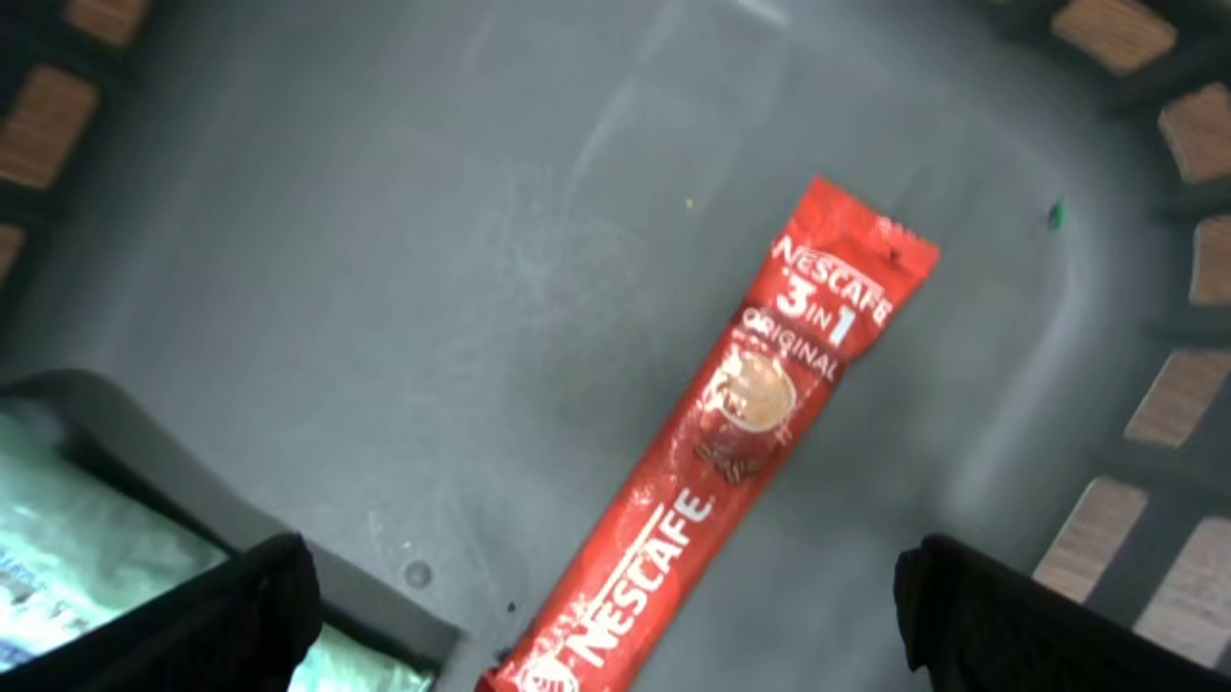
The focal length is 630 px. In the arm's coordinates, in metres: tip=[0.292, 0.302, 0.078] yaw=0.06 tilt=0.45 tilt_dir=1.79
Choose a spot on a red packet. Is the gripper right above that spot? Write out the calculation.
Red packet: at (849, 266)
Going straight down, the gripper lands at: (628, 488)
Gap right in the picture ≈ 0.050 m
Gap up in the picture ≈ 0.053 m
Picture right, in the arm's axes = (cos(yaw), sin(yaw)) = (cos(0.06), sin(0.06)) = (0.998, 0.060)
Picture up, in the arm's axes = (-sin(yaw), cos(yaw)) = (-0.060, 0.998)
Move = gap right × picture right + gap up × picture up = 0.050 × (0.998, 0.060) + 0.053 × (-0.060, 0.998) = (0.047, 0.056) m
New position = tip + move = (0.292, 0.302) + (0.047, 0.056) = (0.339, 0.358) m
Length of the move = √(0.047² + 0.056²) = 0.073 m
Lined up (within 0.02 m)? 0.073 ≥ 0.02, so no
